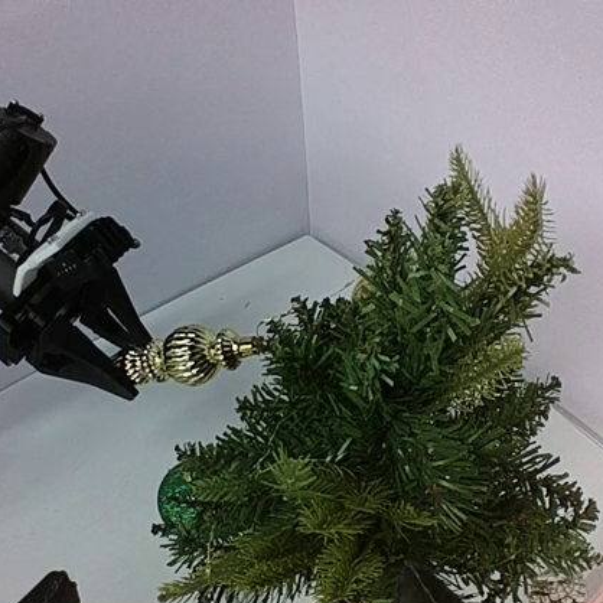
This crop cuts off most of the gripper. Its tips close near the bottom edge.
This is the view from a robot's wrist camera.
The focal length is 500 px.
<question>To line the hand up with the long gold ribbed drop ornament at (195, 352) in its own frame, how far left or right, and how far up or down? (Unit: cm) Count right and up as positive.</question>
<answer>[-2.5, -5.1]</answer>
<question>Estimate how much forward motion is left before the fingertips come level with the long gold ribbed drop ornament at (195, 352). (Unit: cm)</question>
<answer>21.4</answer>
